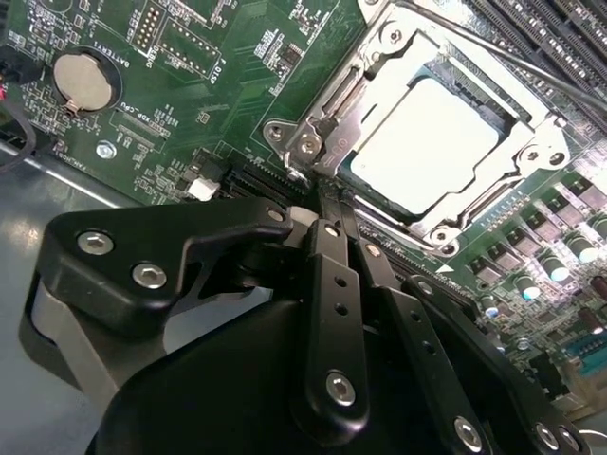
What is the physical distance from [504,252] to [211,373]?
145 mm

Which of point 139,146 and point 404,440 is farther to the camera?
point 139,146

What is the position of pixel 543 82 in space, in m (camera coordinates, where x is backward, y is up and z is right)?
(-0.128, 0.049, 0.083)

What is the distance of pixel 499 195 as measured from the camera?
0.149m

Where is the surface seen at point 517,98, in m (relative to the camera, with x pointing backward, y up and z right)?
(-0.130, 0.045, 0.075)

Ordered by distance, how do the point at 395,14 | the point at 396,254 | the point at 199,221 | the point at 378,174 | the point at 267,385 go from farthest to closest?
the point at 396,254, the point at 378,174, the point at 395,14, the point at 199,221, the point at 267,385

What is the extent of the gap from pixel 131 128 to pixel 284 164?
61mm

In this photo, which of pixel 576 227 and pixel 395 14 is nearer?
pixel 395 14

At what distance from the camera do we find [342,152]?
140 mm

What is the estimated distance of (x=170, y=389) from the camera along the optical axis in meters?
0.057

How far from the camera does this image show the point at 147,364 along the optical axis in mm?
66

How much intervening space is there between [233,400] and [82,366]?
0.030 metres

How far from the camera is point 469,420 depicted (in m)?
0.068

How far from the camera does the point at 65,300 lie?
2.68 inches

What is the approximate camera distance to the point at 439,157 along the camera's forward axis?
0.456ft

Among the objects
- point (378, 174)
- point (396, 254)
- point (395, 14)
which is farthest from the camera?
point (396, 254)

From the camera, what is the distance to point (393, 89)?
0.413 feet

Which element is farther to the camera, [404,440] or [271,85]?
[271,85]

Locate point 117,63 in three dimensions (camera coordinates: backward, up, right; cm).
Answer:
(-13.2, 5.8, -6.6)

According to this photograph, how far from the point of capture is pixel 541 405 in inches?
3.35

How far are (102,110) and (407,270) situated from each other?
0.144 m

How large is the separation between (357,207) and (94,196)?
0.360 feet

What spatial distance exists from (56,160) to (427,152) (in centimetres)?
14.8
